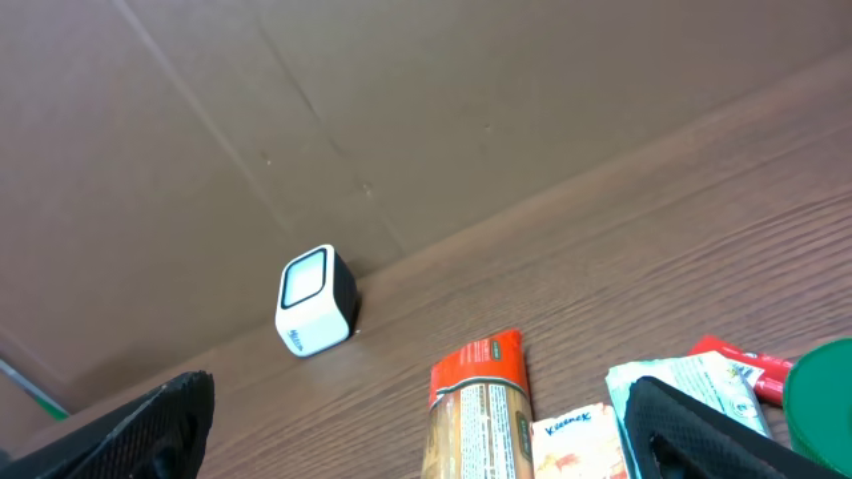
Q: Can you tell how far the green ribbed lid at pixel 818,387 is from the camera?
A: 15.2 centimetres
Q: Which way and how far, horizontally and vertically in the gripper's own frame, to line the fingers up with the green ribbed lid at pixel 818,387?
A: 14.1 centimetres right / 4.1 centimetres down
